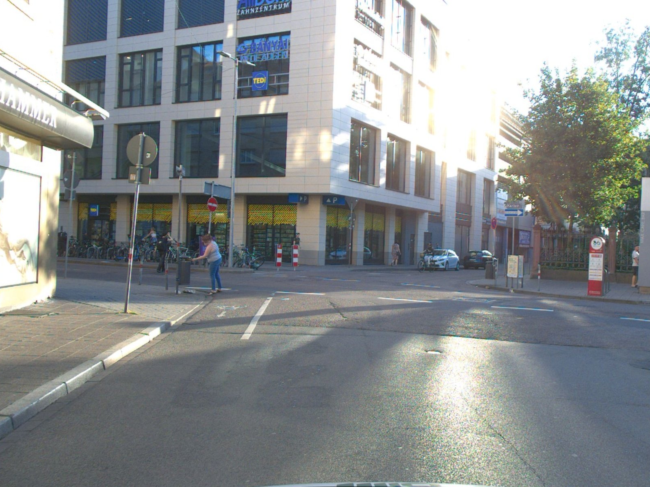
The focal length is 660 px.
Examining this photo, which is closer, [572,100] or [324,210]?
[572,100]

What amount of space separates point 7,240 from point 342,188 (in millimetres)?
25714

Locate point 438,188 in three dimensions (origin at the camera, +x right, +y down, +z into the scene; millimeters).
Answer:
(8613, -4018, 49505)

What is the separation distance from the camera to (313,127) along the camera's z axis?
35697 millimetres

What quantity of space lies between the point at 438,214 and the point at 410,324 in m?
42.5

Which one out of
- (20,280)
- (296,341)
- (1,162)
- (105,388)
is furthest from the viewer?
(20,280)

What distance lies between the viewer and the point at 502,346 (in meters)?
10.3

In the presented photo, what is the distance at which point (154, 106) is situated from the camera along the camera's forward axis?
137ft

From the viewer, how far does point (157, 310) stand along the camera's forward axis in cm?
1367

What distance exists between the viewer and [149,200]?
43.7 metres

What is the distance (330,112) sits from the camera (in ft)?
115

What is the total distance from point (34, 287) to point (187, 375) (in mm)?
6348

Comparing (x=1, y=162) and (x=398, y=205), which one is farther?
(x=398, y=205)

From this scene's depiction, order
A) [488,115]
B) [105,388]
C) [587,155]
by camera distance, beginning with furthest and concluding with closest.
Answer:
[488,115]
[587,155]
[105,388]

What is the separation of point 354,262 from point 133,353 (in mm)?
32573

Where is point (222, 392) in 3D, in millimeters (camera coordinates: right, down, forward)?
(-1046, 1451, 6772)

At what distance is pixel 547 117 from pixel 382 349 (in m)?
26.1

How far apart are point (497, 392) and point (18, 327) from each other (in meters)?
7.27

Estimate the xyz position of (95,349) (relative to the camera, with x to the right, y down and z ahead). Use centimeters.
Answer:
(-298, 131, 866)

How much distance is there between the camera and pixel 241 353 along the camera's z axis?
9.00 m

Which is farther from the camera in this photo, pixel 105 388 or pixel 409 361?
pixel 409 361

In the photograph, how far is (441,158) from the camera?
53629mm

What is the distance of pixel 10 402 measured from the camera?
19.6ft
